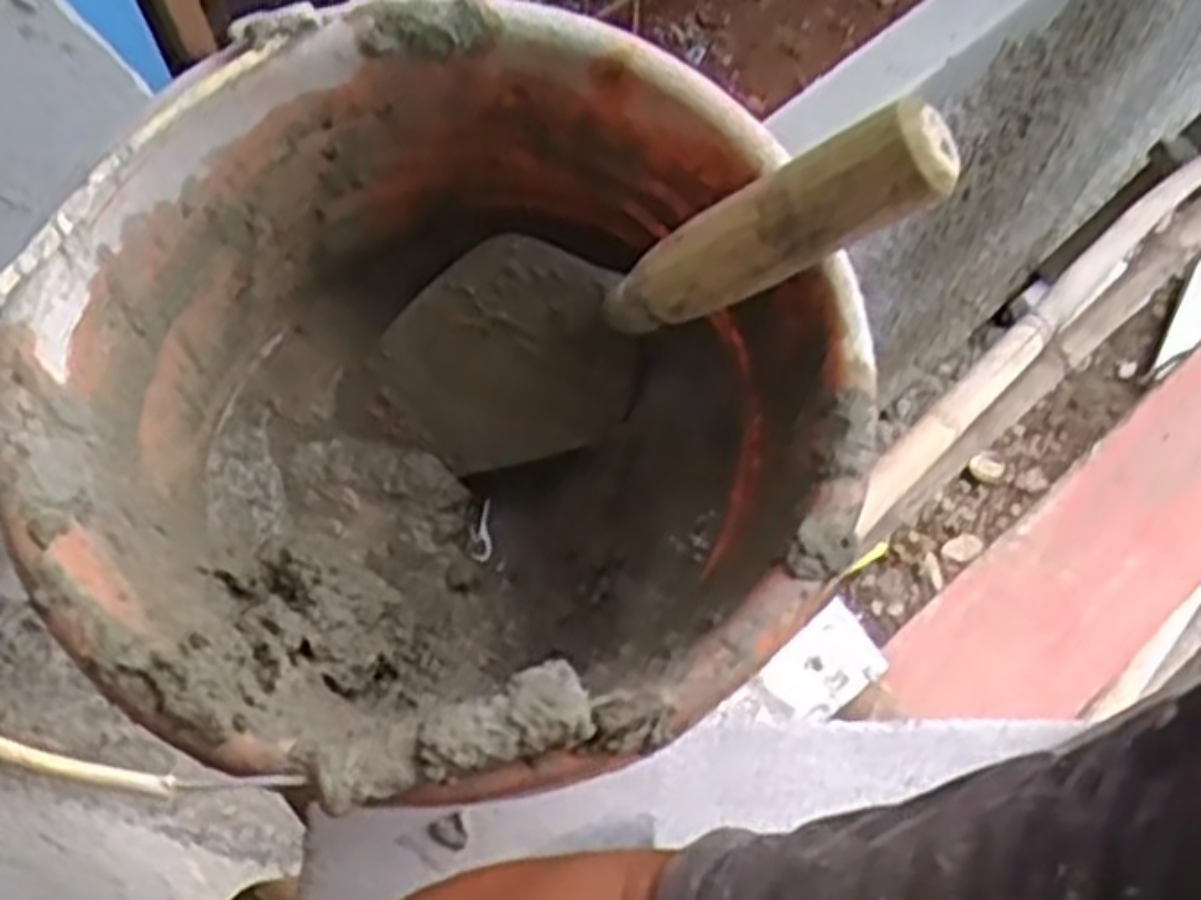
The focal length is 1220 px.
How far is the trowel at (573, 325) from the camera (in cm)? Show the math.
Endpoints: (383, 382), (955, 185)
Actual size ≈ 22.9 cm
Size in the image = √((955 - 383)² + (382 - 185)²) = 605 px
Depth = focal length · actual size / size in the image = 1220 · 22.9 / 605 = 46.2 cm
